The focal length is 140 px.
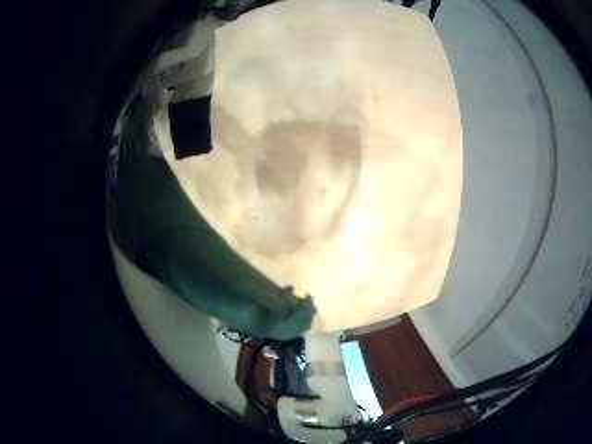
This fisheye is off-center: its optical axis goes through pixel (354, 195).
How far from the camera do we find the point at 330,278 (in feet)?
0.71

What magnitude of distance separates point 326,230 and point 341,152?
4.40 inches

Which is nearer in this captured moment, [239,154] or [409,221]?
[239,154]

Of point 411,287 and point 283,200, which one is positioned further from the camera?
point 411,287

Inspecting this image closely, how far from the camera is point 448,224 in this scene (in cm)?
25.3

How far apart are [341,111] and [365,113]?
0.03 m

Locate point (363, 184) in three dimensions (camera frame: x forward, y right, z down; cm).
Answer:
(19.5, 1.1, -1.6)

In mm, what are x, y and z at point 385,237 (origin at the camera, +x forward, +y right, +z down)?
(222, 50, 70)

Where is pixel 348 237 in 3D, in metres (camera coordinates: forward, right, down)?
(0.207, -0.010, 0.065)

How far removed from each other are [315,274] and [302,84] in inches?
11.42

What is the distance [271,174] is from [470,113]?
1.301ft

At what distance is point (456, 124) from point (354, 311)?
44.0 centimetres

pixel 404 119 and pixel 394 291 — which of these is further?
pixel 394 291

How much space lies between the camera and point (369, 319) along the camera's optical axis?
10.48 inches

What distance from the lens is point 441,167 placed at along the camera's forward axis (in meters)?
0.22

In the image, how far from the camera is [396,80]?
0.17 metres

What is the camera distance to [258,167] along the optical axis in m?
0.16

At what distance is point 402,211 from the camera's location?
0.22 meters

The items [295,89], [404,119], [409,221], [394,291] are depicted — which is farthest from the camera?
[394,291]

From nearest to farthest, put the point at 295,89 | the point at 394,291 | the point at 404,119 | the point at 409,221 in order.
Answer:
1. the point at 295,89
2. the point at 404,119
3. the point at 409,221
4. the point at 394,291

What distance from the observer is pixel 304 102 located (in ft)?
0.51

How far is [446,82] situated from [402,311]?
0.55 m

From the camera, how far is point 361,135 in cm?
18.1
